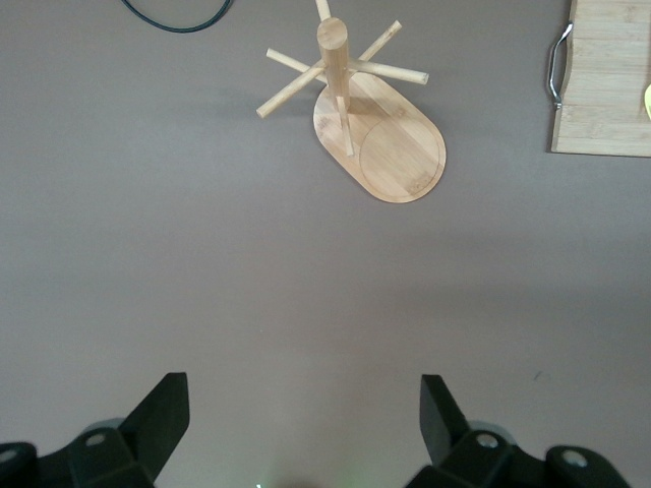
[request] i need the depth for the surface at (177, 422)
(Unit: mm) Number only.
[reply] 141
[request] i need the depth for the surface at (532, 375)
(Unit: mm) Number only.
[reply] 639
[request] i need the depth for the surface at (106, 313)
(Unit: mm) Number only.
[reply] 658
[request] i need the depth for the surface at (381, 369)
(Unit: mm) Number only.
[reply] 651
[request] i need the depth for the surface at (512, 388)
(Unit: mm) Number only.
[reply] 644
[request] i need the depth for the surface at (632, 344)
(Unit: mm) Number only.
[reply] 624
